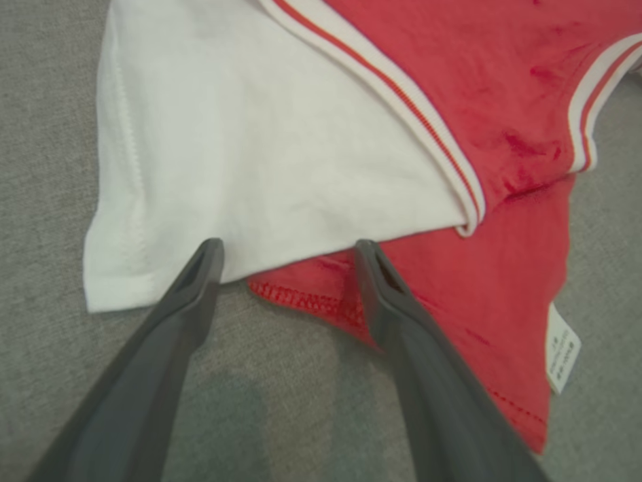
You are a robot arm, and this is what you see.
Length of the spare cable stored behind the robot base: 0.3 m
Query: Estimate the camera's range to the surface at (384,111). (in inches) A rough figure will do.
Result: Its depth is about 6 inches.
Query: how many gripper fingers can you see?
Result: There are two gripper fingers in view.
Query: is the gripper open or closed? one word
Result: Open
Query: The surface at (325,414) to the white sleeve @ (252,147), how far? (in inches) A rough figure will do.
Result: approx 4 inches
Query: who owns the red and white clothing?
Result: Can't tell from the photo.
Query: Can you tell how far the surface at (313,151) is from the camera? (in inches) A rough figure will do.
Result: About 5 inches.
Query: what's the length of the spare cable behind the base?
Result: 0.3 m
